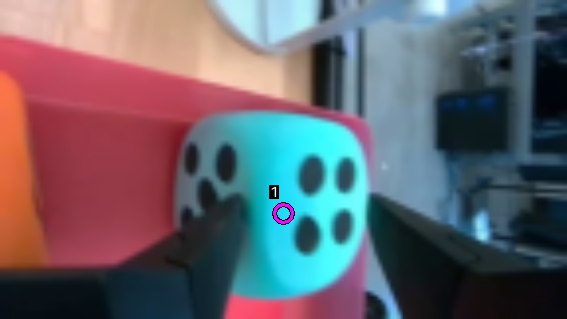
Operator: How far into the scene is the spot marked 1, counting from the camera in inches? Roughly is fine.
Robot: I'd estimate 4 inches.
